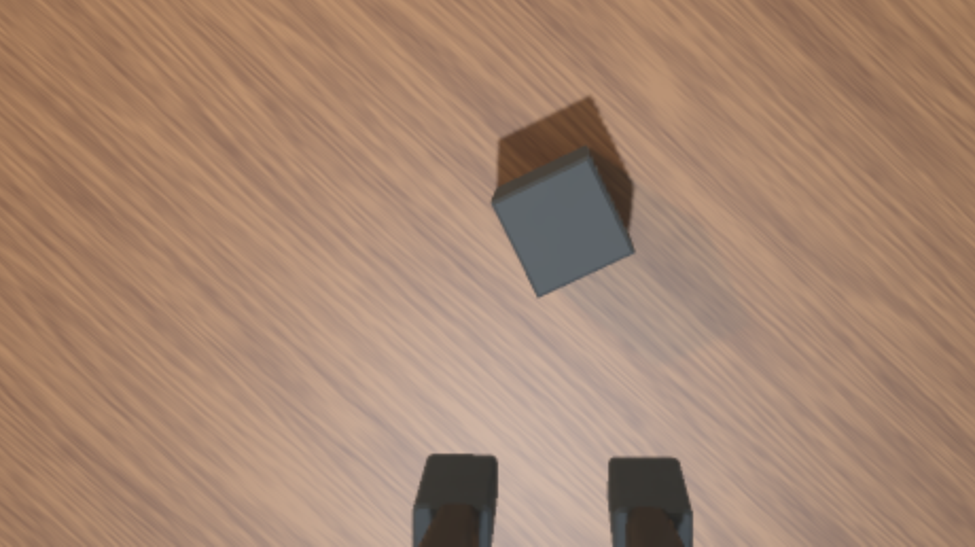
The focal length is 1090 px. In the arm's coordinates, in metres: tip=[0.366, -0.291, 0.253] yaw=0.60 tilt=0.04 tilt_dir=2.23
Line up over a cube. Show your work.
Cube: pixel (562, 221)
Where the gripper would land: (556, 197)
Error right in the picture ~ 0.002 m
Error up in the picture ~ -0.010 m
Picture right, in the arm's axes = (cos(yaw), sin(yaw)) = (cos(0.60), sin(0.60)) = (0.825, 0.565)
Picture up, in the arm's axes = (-sin(yaw), cos(yaw)) = (-0.565, 0.825)
Move = error right * picture right + error up * picture up = 0.002 * (0.825, 0.565) + (-0.010) * (-0.565, 0.825) = (0.007, -0.007) m
Goal = tip + move = (0.366, -0.291) + (0.007, -0.007) = (0.373, -0.298) m
Distance to move = sqrt(0.007**2 + (-0.007)**2) = 0.010 m
Lined up before moving (within 0.02 m)? 0.010 < 0.02, so yes
